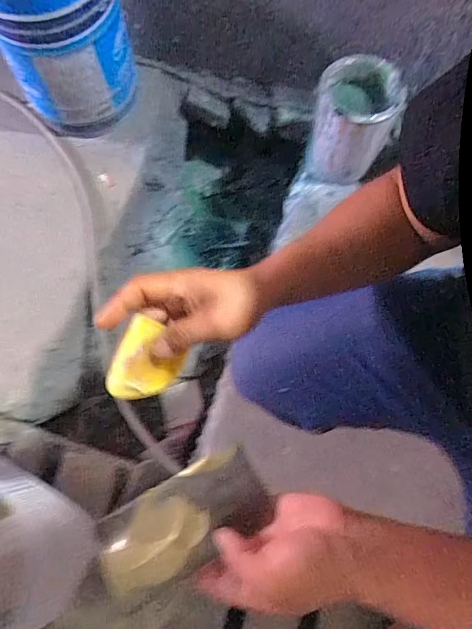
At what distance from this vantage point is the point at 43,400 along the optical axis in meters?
0.890

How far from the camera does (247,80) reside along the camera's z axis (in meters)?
1.074

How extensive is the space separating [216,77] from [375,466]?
3.476 feet

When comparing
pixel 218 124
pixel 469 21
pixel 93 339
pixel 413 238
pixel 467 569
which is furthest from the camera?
pixel 218 124

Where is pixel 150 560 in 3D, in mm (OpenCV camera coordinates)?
(-64, 183, 305)

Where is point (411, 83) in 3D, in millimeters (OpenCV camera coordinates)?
(350, -461, 819)

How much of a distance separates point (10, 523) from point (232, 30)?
1.153 metres

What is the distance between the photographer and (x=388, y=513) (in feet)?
2.343

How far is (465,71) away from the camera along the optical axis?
31.99 inches

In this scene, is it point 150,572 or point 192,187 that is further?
point 192,187

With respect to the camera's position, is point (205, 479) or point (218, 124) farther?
point (218, 124)

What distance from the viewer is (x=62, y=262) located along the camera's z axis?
95.6cm

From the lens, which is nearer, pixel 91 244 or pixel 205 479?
pixel 205 479

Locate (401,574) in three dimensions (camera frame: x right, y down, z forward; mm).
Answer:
(113, 177, 279)

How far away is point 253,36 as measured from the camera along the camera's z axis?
1.067 m

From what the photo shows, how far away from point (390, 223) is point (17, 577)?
1.655 feet

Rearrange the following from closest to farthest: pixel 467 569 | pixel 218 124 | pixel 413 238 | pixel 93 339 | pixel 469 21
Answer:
1. pixel 467 569
2. pixel 413 238
3. pixel 469 21
4. pixel 93 339
5. pixel 218 124

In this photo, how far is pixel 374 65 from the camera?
2.727 ft

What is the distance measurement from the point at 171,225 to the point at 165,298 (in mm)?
890

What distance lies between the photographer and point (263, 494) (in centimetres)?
32.5

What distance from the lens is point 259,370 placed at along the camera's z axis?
558 millimetres

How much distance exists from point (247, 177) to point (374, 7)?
518 millimetres

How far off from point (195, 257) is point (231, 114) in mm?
401
